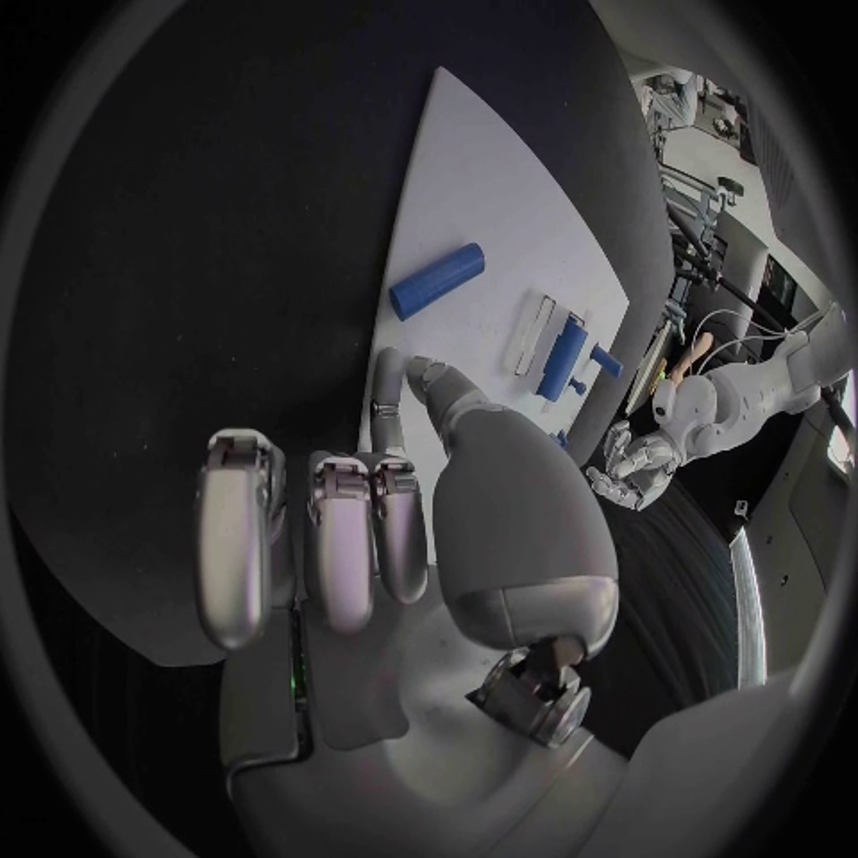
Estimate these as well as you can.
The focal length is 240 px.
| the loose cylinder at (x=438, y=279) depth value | 4.3 inches |
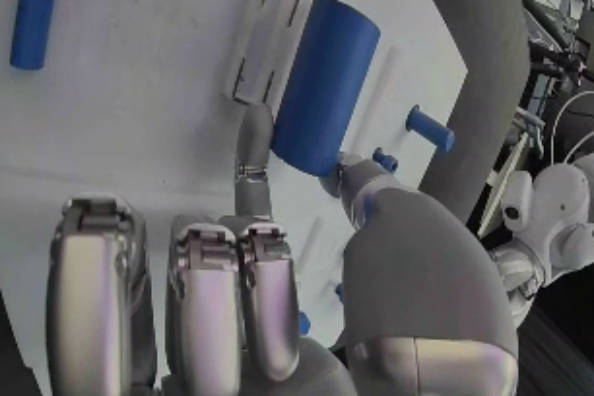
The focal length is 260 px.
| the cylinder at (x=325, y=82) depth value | 4.2 inches |
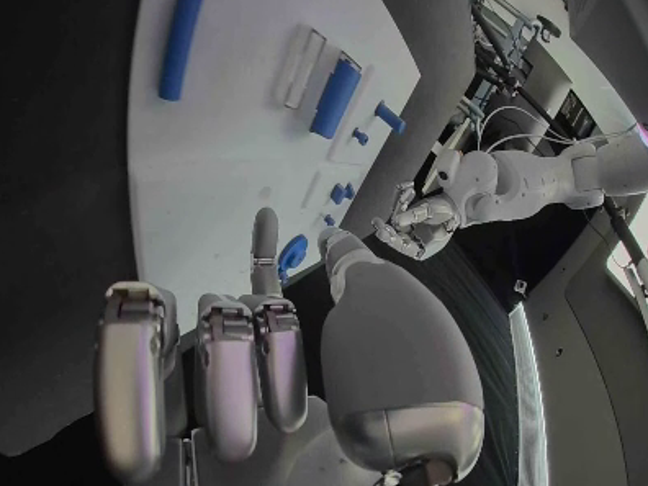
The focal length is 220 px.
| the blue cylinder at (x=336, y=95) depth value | 6.6 inches |
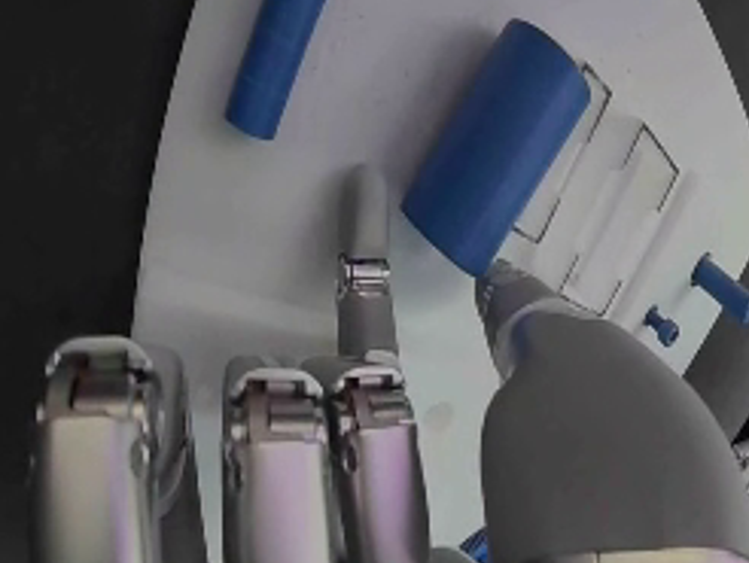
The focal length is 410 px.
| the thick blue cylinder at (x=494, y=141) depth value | 4.4 inches |
